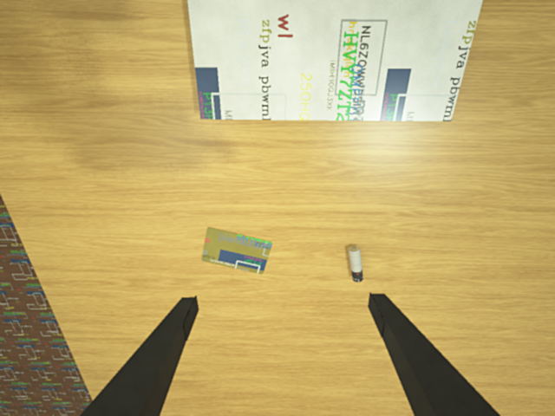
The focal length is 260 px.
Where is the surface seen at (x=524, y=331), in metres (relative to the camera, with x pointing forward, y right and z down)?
(0.400, 0.379, 0.190)

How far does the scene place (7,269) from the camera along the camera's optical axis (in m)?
1.186

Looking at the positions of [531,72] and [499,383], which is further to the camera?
[499,383]

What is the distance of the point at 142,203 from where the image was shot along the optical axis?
0.319 meters

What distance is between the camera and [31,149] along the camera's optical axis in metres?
0.294

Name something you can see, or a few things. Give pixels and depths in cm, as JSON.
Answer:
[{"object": "book", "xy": [330, 58], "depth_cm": 23.4}, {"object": "card", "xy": [236, 250], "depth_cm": 34.5}, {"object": "battery", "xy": [355, 263], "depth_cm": 33.5}]

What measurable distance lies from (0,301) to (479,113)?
1922 mm

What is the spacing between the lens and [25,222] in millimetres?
331

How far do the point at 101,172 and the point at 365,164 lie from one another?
1.004ft

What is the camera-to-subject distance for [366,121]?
0.913ft

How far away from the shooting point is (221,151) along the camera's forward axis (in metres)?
0.292

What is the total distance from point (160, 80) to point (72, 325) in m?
0.396

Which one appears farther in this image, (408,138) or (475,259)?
(475,259)

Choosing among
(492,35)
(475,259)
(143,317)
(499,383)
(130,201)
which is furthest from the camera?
(499,383)

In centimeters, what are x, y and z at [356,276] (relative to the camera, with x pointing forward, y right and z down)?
(34.3, 10.5, 9.0)

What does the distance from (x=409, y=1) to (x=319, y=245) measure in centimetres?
26.0

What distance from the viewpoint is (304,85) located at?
0.799 feet

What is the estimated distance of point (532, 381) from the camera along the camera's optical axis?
0.448 m
